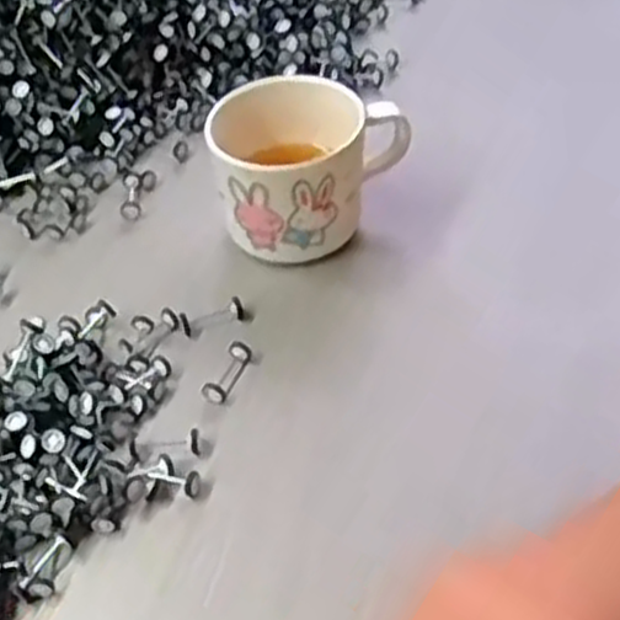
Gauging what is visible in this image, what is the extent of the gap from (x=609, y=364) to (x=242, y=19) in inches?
11.45

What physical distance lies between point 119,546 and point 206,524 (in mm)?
35

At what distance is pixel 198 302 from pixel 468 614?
0.777 feet

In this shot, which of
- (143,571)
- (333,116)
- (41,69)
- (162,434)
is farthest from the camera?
(41,69)

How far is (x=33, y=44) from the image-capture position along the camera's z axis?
1.785 feet

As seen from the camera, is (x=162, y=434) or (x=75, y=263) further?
(x=75, y=263)

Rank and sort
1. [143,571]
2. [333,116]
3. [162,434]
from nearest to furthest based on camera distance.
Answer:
1. [143,571]
2. [162,434]
3. [333,116]

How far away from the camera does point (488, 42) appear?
0.70 metres

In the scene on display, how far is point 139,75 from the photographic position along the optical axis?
57.3 cm

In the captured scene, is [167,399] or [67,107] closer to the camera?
[167,399]

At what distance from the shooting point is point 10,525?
0.37m

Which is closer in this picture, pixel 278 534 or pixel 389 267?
pixel 278 534

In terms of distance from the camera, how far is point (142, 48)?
57.7cm

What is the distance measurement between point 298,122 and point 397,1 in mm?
207

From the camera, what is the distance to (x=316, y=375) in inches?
17.30

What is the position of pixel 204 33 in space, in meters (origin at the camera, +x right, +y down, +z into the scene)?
(-0.062, -0.161, 0.576)

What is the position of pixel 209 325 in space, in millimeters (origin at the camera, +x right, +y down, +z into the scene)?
(-47, 7, 456)

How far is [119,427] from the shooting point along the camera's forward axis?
416mm

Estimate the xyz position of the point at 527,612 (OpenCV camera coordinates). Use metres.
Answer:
(0.059, 0.082, 0.264)

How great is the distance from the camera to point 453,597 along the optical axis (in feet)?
0.89

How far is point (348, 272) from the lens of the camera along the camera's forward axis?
486mm

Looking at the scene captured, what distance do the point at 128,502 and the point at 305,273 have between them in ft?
0.50

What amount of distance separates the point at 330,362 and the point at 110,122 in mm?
204
